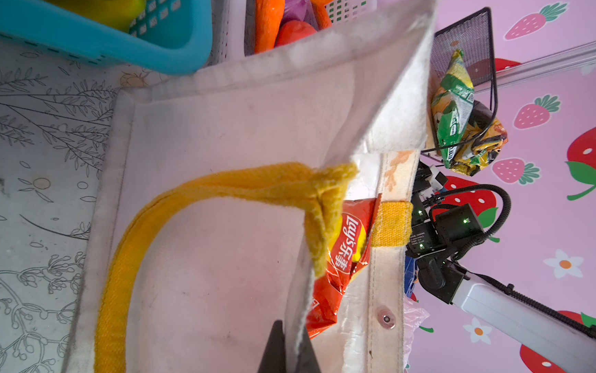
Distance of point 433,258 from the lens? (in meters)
Point 433,258 appears at a camera distance of 0.430 meters.
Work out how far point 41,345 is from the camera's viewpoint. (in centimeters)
The depth of point 41,345 is 15.4 centimeters.
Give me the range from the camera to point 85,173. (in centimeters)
The camera sees point 85,173 at a depth of 18.3 centimeters.
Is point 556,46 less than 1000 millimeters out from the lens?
yes
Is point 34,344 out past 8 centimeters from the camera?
yes
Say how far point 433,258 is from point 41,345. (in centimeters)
Between point 433,258 and point 41,345, the distance is 52.0 centimeters.
